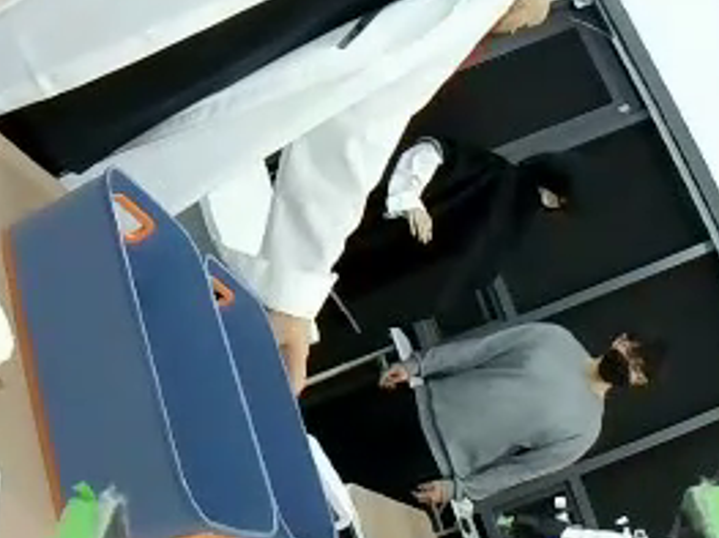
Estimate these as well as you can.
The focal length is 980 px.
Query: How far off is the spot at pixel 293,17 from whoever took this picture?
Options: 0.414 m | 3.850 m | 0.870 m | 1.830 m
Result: 0.870 m
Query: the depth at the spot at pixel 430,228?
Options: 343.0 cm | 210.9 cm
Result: 343.0 cm
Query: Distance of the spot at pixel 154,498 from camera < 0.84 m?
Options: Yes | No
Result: Yes
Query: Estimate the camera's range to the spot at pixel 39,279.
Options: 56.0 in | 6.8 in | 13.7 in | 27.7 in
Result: 27.7 in
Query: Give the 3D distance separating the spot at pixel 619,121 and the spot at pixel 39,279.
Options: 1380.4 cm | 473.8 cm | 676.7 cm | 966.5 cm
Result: 473.8 cm
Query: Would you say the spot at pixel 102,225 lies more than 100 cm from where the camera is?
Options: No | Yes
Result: No
